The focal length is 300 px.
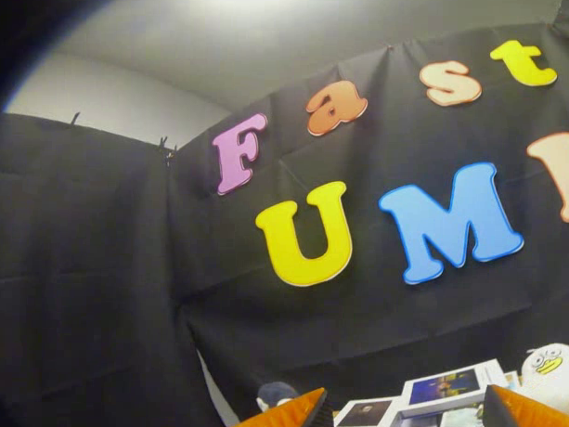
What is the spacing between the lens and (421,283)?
75.7 centimetres

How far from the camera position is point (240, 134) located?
1.244 metres

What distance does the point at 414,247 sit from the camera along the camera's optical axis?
0.790m

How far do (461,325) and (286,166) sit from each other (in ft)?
2.707

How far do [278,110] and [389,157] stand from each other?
1.742 ft

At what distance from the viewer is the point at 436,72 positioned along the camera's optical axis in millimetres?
859

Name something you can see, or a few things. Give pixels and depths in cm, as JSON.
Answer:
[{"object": "white plush duck", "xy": [566, 377], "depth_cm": 24.6}]

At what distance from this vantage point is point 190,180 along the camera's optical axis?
1.318 meters

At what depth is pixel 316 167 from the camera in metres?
1.015

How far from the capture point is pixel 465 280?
2.264 ft

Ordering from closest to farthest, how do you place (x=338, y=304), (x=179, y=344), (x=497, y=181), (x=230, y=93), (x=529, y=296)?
(x=529, y=296) < (x=497, y=181) < (x=338, y=304) < (x=179, y=344) < (x=230, y=93)

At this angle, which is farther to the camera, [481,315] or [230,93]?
[230,93]

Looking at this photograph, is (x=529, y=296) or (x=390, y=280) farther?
(x=390, y=280)

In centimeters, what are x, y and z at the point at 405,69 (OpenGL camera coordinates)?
(35.5, 61.5, -92.9)

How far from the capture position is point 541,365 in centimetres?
30.4

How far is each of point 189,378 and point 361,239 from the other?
2.943 ft

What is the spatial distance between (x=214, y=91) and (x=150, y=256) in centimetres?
161.5

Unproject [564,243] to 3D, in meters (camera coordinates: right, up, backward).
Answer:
(0.706, -0.055, -0.537)
